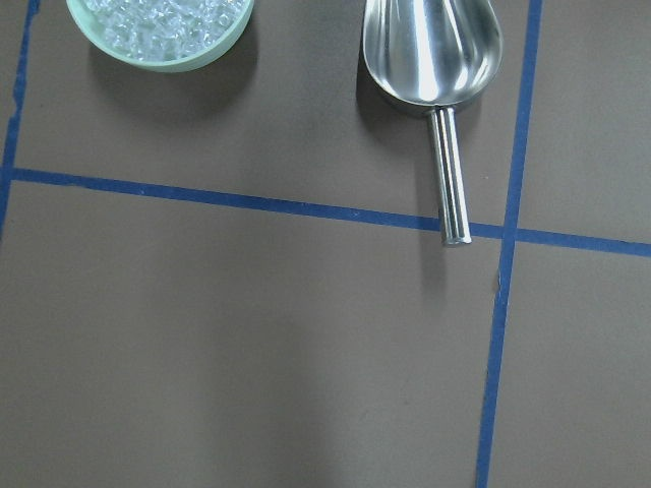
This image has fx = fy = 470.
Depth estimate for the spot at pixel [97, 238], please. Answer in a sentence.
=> From the viewpoint of this photo, the spot at pixel [97, 238] is 37.3 cm away.
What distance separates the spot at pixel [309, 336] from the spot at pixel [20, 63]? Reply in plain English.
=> Straight-line distance, the spot at pixel [309, 336] to the spot at pixel [20, 63]: 32.0 cm.
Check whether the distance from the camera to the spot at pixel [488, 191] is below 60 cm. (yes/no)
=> yes
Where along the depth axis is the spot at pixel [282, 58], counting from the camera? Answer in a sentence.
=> Seen from the camera, the spot at pixel [282, 58] lies at a depth of 37.2 cm.
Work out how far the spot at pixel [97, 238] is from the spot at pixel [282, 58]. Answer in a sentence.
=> The real-world distance between the spot at pixel [97, 238] and the spot at pixel [282, 58] is approximately 20.5 cm.
